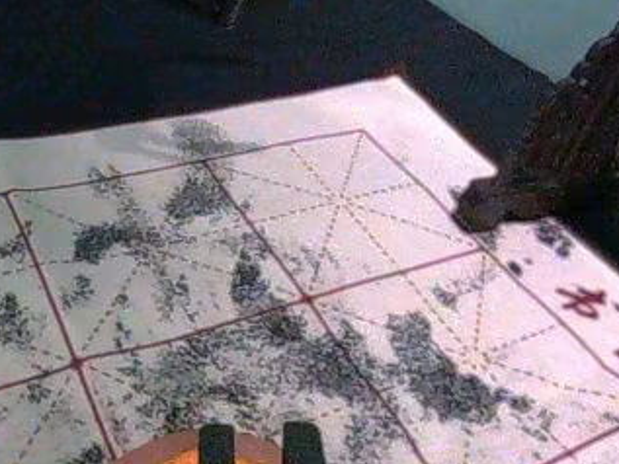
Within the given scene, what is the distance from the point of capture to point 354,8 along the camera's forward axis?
1.781ft

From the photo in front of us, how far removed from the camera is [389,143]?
0.419 metres

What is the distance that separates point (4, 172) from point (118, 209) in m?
0.056

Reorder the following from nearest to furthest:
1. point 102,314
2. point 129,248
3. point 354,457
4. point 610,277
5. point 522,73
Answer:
1. point 354,457
2. point 102,314
3. point 129,248
4. point 610,277
5. point 522,73

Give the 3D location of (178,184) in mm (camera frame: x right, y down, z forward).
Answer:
(-62, -23, 358)

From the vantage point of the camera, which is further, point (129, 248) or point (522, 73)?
point (522, 73)

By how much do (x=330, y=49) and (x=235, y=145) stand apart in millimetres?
133

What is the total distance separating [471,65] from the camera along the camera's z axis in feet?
1.660

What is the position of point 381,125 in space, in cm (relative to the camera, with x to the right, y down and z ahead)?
(3.9, -5.9, 43.1)

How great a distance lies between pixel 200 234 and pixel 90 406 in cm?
10.0

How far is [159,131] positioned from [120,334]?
13.6cm

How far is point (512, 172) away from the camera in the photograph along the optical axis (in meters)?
0.362

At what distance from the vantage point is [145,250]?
0.321 meters

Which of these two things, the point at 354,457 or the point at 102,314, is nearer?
the point at 354,457

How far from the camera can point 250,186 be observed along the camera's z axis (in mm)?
368

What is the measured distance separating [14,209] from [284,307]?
12.4cm

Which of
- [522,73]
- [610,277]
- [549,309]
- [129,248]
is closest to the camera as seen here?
[129,248]

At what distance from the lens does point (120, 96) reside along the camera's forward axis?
0.404 metres

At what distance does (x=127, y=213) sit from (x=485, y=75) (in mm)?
266

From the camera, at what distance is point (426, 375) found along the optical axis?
0.301 m

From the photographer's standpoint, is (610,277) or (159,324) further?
(610,277)

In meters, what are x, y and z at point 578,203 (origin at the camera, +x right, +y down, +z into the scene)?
(0.133, -0.015, 0.399)

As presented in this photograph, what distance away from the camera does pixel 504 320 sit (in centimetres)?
33.3
